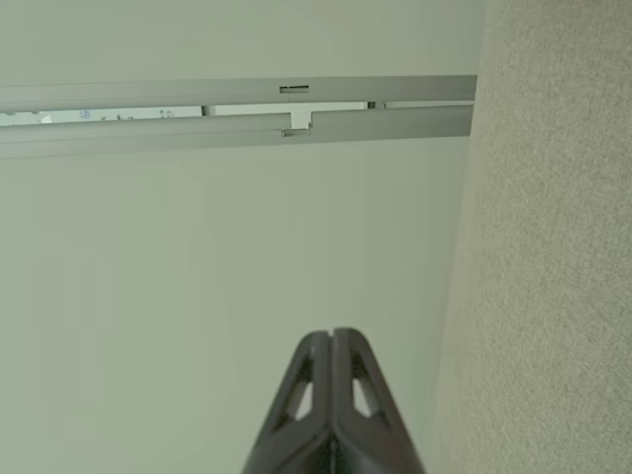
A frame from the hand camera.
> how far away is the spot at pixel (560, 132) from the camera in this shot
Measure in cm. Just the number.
26.7
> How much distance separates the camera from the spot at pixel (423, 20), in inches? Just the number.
26.0
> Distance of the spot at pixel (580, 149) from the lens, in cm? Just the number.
24.8
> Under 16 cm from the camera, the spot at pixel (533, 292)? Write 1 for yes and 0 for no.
0
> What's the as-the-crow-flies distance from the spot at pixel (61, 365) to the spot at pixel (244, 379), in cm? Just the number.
26.8
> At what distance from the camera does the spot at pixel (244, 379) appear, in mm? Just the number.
845
